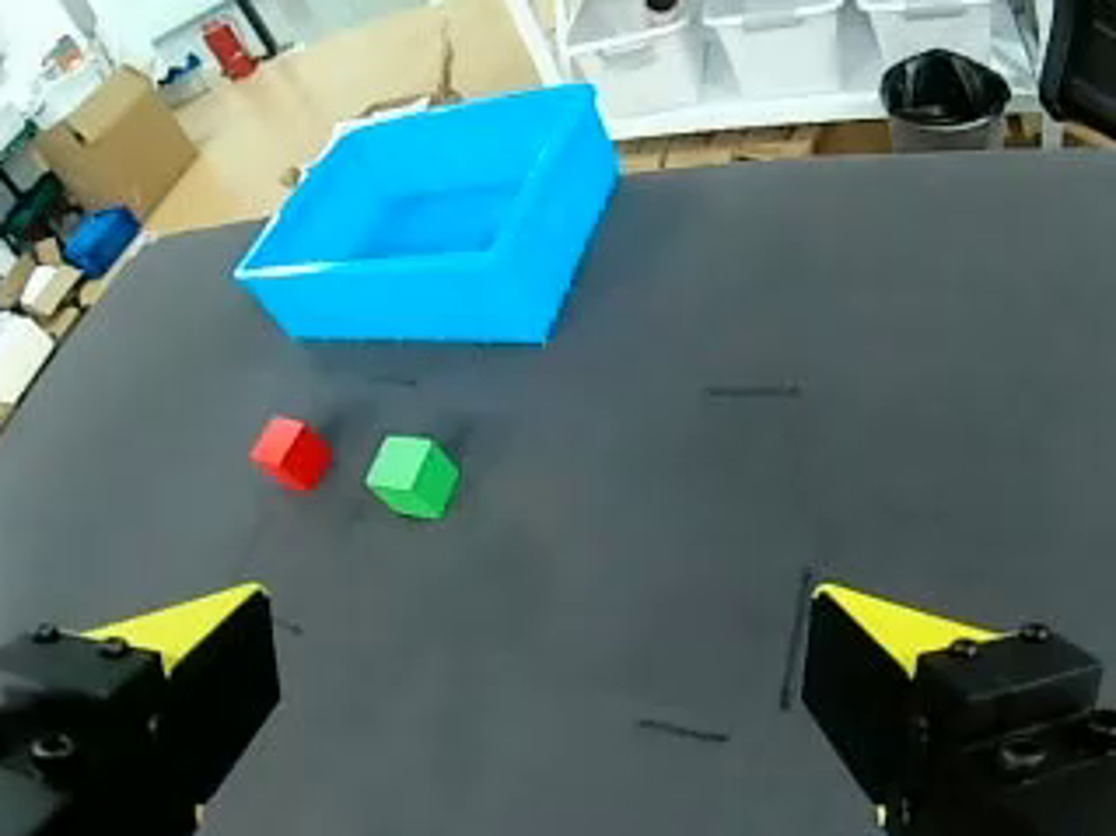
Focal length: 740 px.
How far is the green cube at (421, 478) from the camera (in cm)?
37.0
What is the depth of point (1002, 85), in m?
1.13
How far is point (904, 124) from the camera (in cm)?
118.9
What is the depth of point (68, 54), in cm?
361.6
